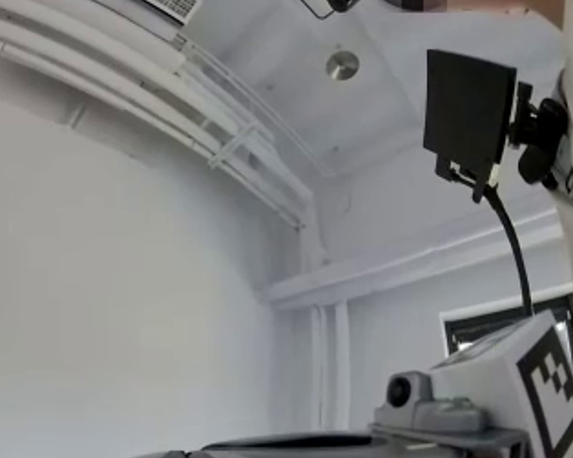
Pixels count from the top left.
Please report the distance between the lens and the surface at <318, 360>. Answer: The surface at <318, 360> has a depth from the camera of 198.2 cm.
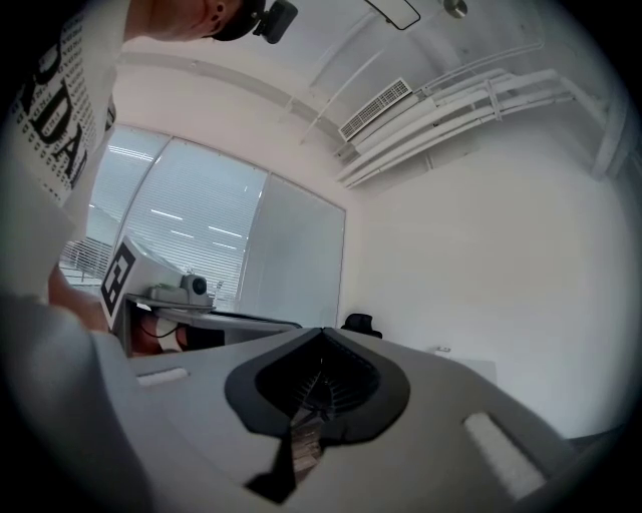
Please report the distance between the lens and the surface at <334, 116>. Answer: The surface at <334, 116> has a depth from the camera of 155.2 cm.
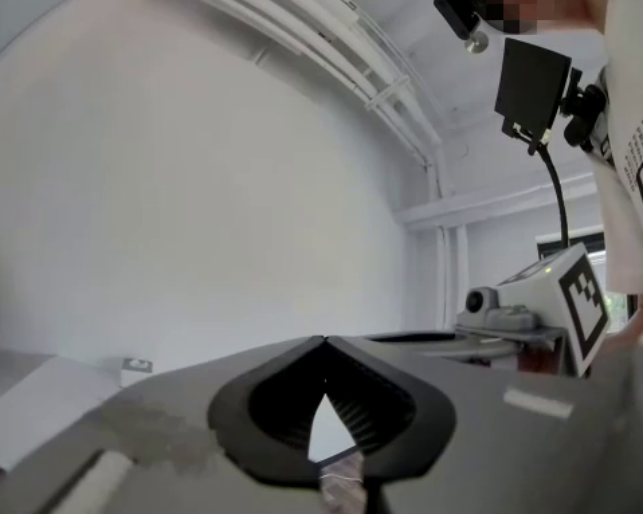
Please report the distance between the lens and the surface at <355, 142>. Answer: The surface at <355, 142> has a depth from the camera of 166.0 cm.
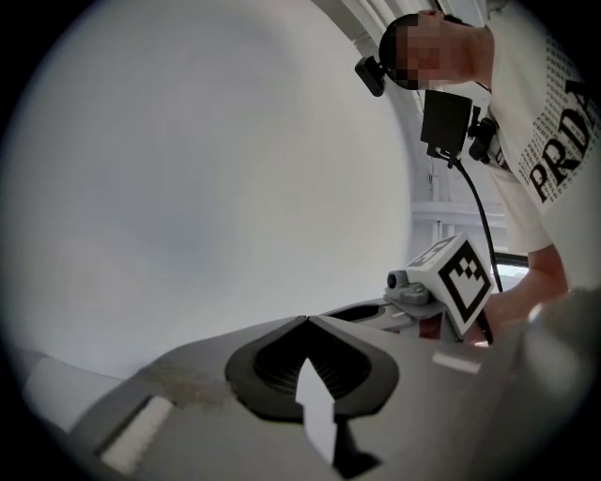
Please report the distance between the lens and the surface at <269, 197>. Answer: The surface at <269, 197> has a depth from the camera of 27.7 cm.
